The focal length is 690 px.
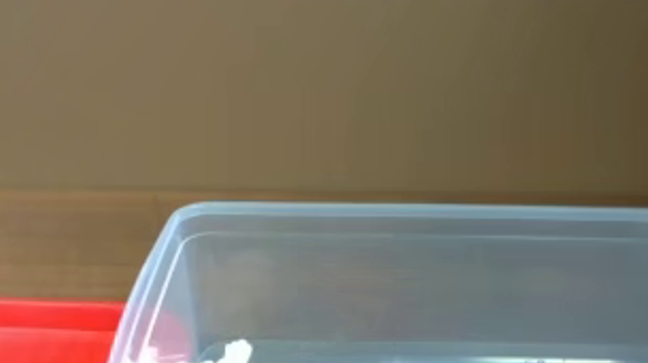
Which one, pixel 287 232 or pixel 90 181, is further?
pixel 90 181

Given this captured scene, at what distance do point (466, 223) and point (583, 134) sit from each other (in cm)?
30.9

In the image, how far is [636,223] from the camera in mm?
377

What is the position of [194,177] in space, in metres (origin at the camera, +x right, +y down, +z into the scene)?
(-0.121, -0.004, 0.633)

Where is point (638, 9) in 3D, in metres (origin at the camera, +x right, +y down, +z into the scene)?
(0.256, -0.141, 0.585)

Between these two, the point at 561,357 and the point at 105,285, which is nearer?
the point at 561,357

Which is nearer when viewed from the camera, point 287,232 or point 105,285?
point 287,232

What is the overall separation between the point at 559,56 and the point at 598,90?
0.158 ft

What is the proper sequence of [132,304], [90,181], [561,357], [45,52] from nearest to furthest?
[132,304]
[561,357]
[45,52]
[90,181]

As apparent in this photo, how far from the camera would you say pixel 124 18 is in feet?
1.87

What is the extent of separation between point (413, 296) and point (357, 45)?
268mm

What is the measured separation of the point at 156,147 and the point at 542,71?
1.130ft

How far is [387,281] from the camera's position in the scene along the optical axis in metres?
0.38

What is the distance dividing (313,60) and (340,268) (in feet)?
0.85

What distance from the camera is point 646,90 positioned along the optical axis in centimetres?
61.4

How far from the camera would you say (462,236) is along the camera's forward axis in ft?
1.21

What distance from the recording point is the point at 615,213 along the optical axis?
382 millimetres

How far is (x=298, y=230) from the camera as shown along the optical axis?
1.203ft

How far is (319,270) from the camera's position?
37.9cm

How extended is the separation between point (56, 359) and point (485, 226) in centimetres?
25.8

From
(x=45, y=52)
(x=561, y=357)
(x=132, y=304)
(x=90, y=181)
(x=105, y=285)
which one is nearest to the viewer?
(x=132, y=304)

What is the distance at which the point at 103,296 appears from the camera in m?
0.47

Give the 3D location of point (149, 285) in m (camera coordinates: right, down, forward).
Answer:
(-0.075, 0.045, 0.292)
